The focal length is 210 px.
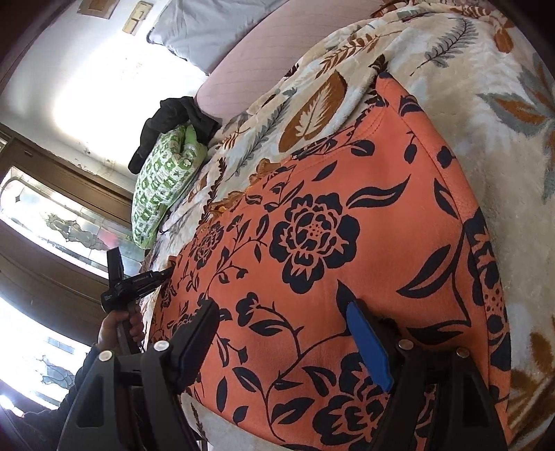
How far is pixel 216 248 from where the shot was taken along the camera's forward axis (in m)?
0.246

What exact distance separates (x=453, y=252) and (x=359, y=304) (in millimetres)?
52

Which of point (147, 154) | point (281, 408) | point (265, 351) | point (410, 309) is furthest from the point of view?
point (147, 154)

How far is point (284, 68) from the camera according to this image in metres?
0.405

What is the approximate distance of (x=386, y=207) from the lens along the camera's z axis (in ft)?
0.358

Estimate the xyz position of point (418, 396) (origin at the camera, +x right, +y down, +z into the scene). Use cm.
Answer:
(4.3, 4.7, 4.3)

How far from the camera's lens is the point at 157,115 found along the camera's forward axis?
57.9cm

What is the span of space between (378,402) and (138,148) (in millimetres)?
934

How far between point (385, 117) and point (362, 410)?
0.625ft

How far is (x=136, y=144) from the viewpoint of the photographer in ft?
3.019

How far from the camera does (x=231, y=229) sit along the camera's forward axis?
233mm

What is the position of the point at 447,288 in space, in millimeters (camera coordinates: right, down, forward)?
(70, 19, 69)

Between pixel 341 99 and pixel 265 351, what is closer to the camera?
pixel 265 351

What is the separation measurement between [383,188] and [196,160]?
0.596 m

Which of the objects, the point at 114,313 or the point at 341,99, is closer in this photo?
the point at 341,99

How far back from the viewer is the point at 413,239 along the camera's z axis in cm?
9.0

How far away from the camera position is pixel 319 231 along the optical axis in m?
0.144

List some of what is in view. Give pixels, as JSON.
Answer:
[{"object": "blanket", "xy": [492, 114]}, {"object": "window", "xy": [52, 222]}]
